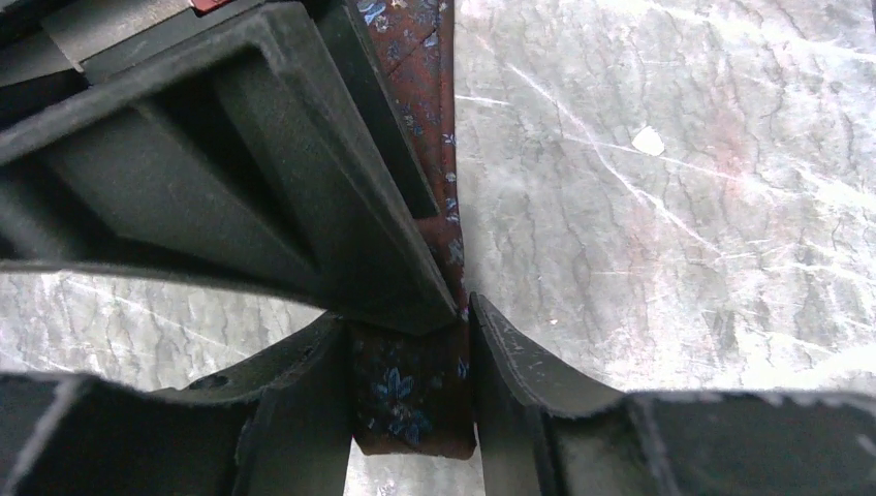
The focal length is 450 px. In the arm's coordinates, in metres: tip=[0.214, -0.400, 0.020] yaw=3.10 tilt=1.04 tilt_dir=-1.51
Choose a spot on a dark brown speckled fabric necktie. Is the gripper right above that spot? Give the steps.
Dark brown speckled fabric necktie: pixel (411, 384)
Where the gripper would land: (418, 303)
Error right in the picture ≈ 0.003 m
Error up in the picture ≈ -0.024 m
Picture right, in the arm's axes = (cos(yaw), sin(yaw)) = (cos(3.10), sin(3.10)) = (-0.999, 0.042)
Picture up, in the arm's axes = (-sin(yaw), cos(yaw)) = (-0.042, -0.999)
Move = error right * picture right + error up * picture up = 0.003 * (-0.999, 0.042) + (-0.024) * (-0.042, -0.999) = (-0.002, 0.024) m
Target = tip + move = (0.214, -0.400) + (-0.002, 0.024) = (0.212, -0.376) m
Length of the move = sqrt((-0.002)^2 + 0.024^2) = 0.024 m
Lined up (within 0.02 m)? 0.024 >= 0.02, so no
